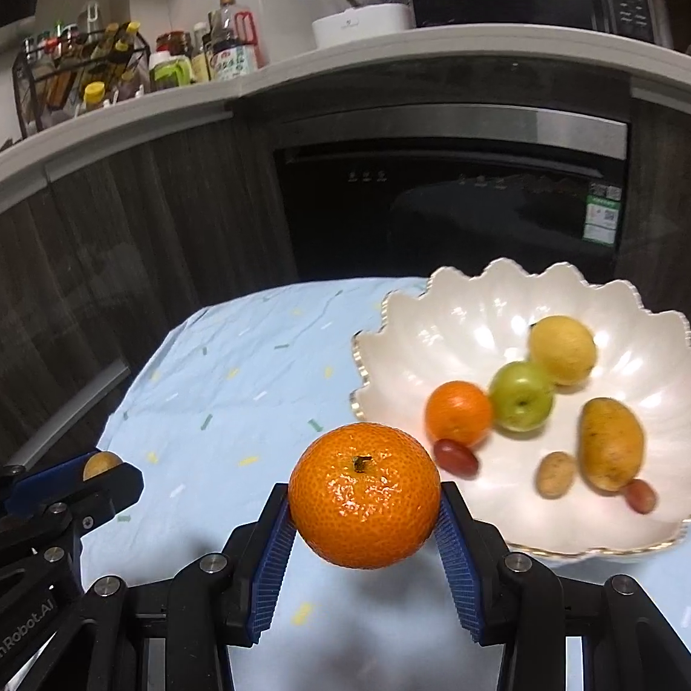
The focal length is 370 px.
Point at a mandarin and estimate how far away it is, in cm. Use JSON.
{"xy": [363, 491], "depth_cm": 9.5}
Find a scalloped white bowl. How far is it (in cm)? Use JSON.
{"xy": [464, 328], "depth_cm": 31.5}
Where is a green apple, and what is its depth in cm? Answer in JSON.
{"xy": [521, 390], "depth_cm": 22.7}
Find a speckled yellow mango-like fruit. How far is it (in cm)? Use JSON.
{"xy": [612, 434], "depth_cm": 19.3}
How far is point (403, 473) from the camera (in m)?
0.098
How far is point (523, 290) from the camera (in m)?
0.316
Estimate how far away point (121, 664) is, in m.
0.046
